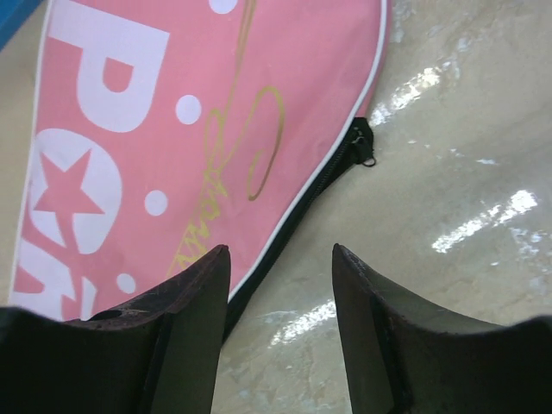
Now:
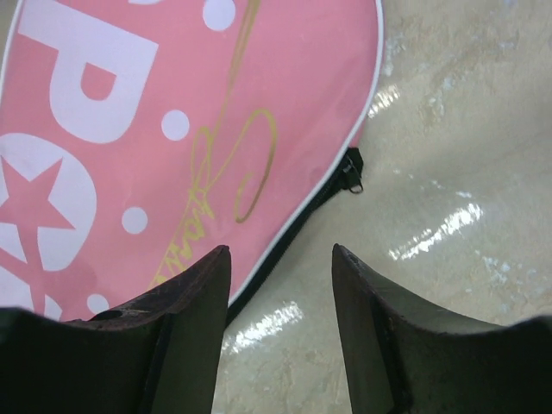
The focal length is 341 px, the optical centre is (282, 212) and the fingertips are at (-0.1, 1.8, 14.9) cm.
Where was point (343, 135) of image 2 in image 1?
[351, 107]
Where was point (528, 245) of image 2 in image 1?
out of view
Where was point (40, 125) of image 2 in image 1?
[71, 119]
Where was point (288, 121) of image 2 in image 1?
[294, 96]
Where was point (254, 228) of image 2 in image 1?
[266, 205]
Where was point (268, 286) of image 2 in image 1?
[284, 264]
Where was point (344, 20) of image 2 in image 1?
out of view
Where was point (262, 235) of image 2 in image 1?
[273, 211]
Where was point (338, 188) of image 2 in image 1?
[350, 162]
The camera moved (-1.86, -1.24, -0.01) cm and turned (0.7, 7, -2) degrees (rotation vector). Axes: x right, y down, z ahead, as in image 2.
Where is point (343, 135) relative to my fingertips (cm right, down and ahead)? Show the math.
Same point in image 1: (351, 107)
Lens distortion: small
With the camera's turn undone = (351, 107) rotated by (-0.7, -7, 2) degrees = (312, 115)
Disparity in x = 312 − 343 = -31 px
Pixels from centre = 312 − 282 = 30 px
Depth = (focal length × move right − pixels from centre × move ahead) ÷ disparity = (341 × (-1.86) − 30 × (-0.01)) ÷ (-31) = (-634.26 − (-0.3)) ÷ (-31) = -633.96 ÷ (-31) = 20.5 cm
Right of the camera = (x − centre x) × depth ÷ focal length = (343 − 282) × 20.5 ÷ 341 = 3.7 cm
Down from the camera = (y − centre y) × depth ÷ focal length = (135 − 212) × 20.5 ÷ 341 = -4.6 cm
Offset = (right, down, depth) − fingertips = (3.7, -4.6, 20.5) − (-0.1, 1.8, 14.9) = (3.8, -6.4, 5.6) cm
Between the fingers? no
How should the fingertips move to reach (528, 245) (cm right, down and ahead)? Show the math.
Same point in image 1: out of view, so can't triangulate
Depth by eye ≈ 20.8 cm
Right of the camera ≈ 15.2 cm
Down from the camera ≈ 2.0 cm
Offset = (right, down, depth) − fingertips = (15.2, 2.0, 20.8) − (-0.1, 1.8, 14.9) = (15.3, 0.2, 5.9) cm
Between the fingers? no
